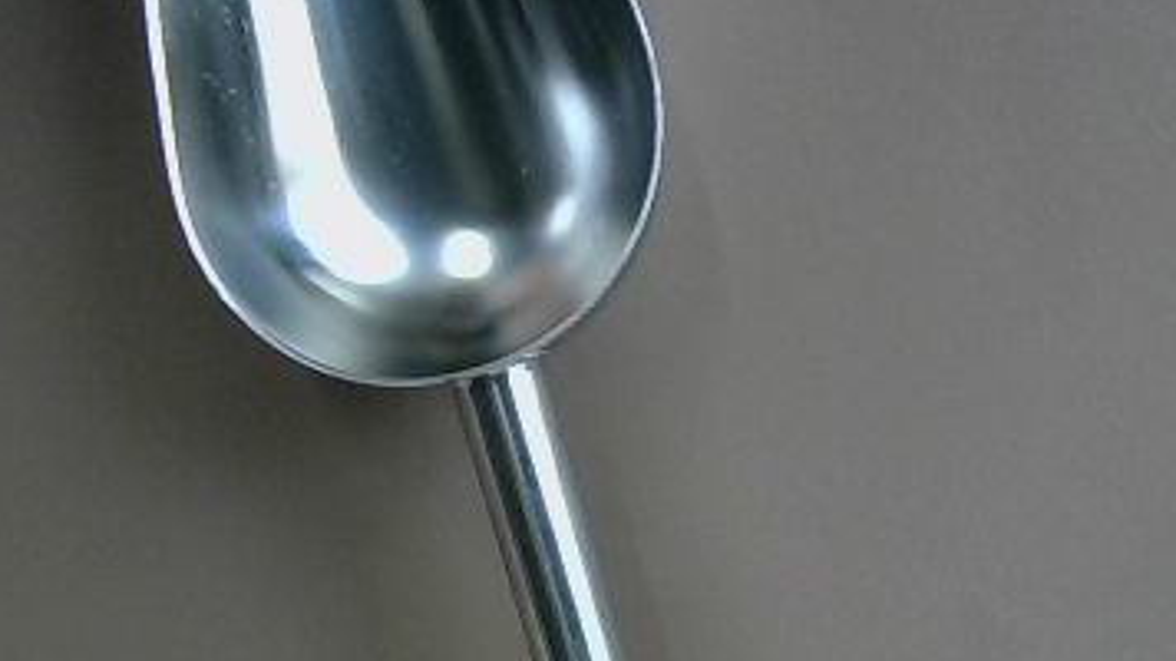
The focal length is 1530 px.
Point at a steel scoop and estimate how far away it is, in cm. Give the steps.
Pixel: (407, 97)
Edges: (219, 291), (633, 246)
Size in pixels = sqrt((633 - 219)**2 + (291 - 246)**2) = 416 px
Real size ~ 8.2 cm
Distance = focal length * real size / size in pixels = 1530 * 8.2 / 416 = 30.2 cm
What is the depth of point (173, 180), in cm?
29.6
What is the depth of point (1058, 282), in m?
0.331
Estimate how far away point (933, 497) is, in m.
0.346
